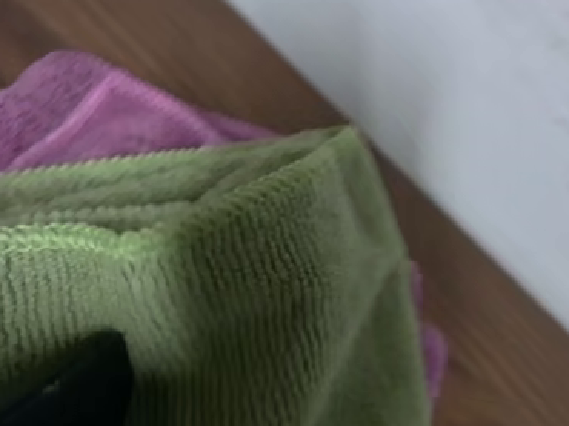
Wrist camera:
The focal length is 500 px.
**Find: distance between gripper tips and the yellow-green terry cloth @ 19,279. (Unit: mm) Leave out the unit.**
61

